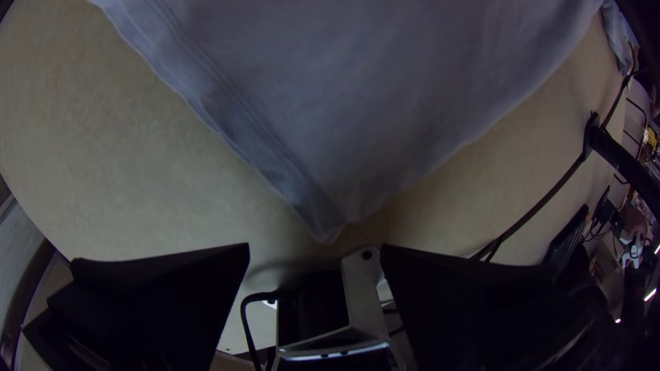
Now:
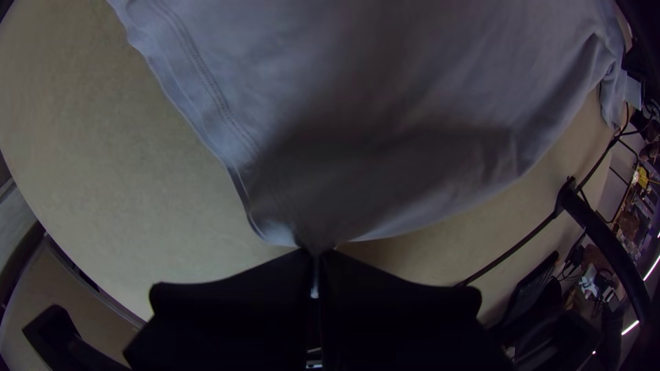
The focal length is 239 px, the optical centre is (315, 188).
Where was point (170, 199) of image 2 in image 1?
[139, 160]
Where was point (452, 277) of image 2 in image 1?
[483, 236]
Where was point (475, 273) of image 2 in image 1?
[508, 229]
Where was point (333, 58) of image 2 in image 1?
out of view
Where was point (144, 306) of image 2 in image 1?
hidden
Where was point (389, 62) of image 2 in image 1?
out of view
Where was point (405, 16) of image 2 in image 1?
out of view
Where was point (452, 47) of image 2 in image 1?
out of view
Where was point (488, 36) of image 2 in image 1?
out of view
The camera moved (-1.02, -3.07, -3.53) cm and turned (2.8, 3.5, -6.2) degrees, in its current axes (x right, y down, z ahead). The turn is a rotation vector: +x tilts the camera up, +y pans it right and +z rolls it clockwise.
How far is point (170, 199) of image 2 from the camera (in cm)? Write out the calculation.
Same point in image 1: (139, 160)
Lens distortion: too large to triangulate
Depth by eye ~ 14.3 cm
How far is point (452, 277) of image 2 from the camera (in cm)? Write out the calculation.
Same point in image 1: (483, 236)
Lens distortion: too large to triangulate
Depth by eye ~ 21.3 cm
